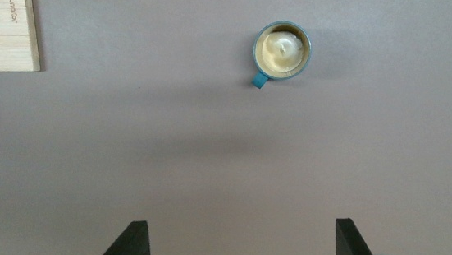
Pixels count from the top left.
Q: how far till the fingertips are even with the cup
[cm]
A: 39.5 cm
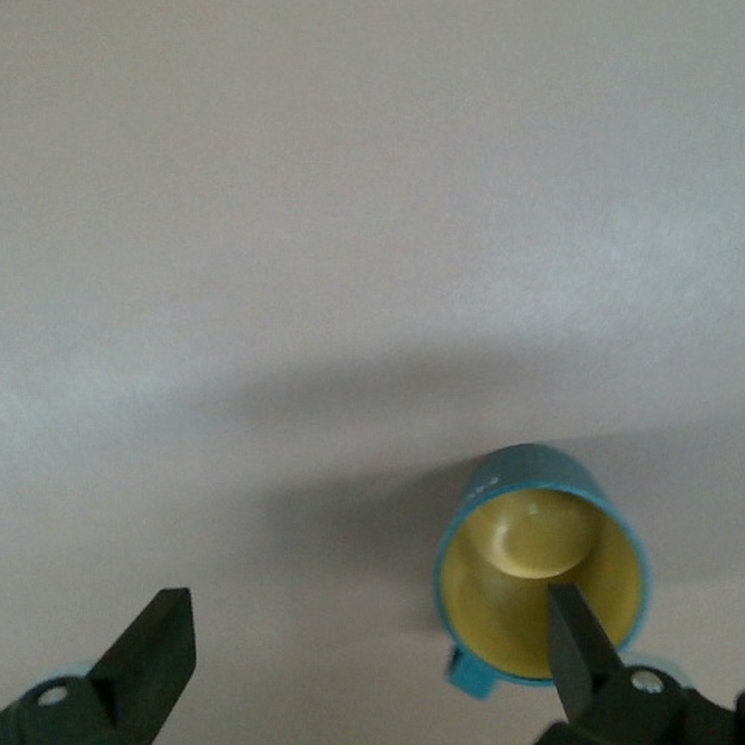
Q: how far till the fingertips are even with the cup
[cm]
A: 15.8 cm
